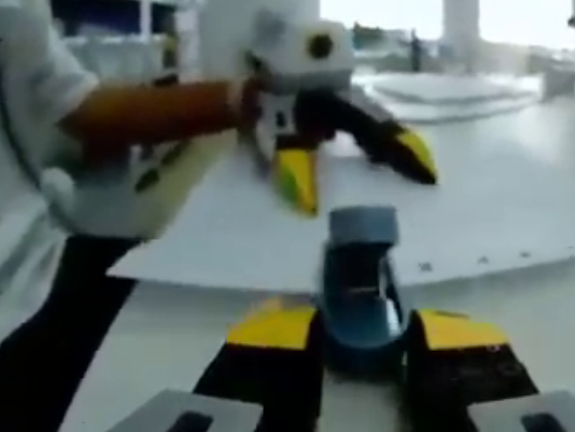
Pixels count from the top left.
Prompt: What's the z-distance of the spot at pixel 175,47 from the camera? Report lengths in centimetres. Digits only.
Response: 276.1

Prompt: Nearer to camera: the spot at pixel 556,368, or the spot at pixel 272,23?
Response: spot at pixel 556,368

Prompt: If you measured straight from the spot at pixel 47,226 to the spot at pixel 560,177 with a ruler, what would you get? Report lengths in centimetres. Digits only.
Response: 56.9

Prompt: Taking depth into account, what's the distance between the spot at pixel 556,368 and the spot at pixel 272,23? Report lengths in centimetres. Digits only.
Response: 30.8

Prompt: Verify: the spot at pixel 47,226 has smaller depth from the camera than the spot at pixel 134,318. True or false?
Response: False

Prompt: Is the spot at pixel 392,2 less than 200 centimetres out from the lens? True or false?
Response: False

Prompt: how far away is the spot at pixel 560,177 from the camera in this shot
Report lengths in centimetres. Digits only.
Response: 23.8

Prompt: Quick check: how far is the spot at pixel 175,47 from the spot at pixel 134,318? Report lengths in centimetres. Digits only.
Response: 309.5

